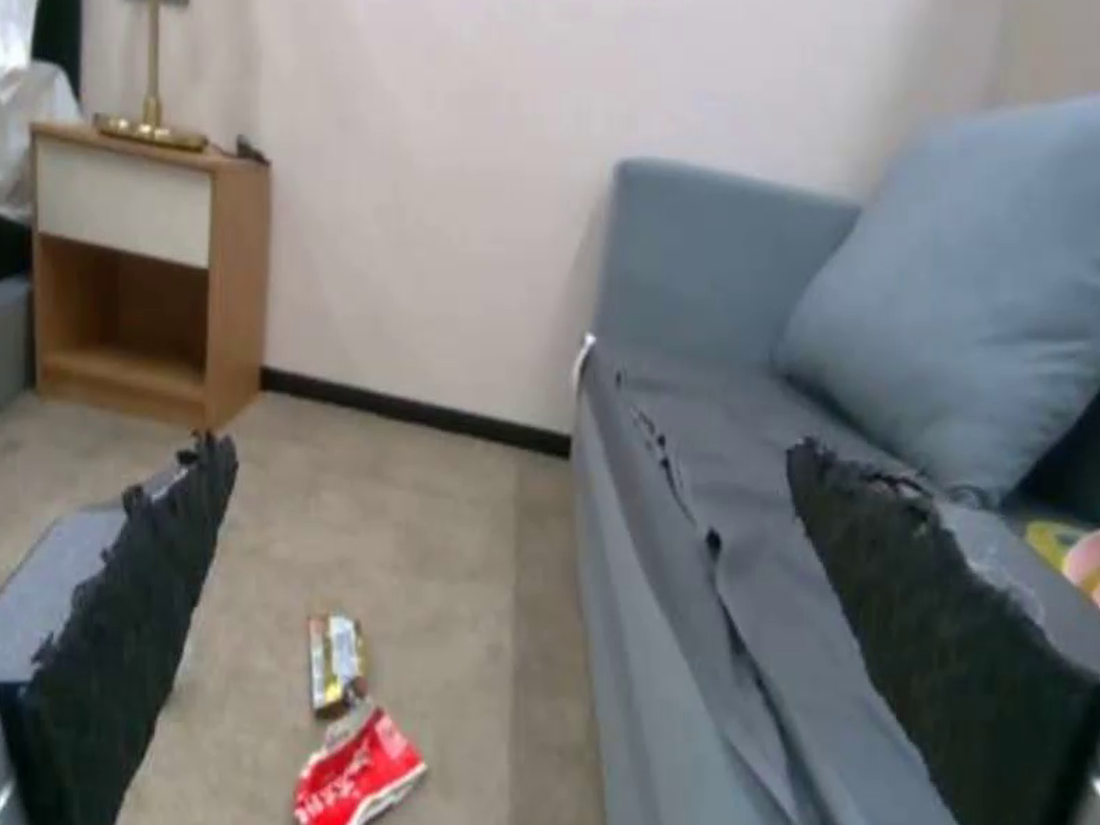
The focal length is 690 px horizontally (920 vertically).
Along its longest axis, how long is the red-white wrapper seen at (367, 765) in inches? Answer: Around 5.9 inches long.
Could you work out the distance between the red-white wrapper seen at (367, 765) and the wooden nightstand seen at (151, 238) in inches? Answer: It's about 40.4 inches.
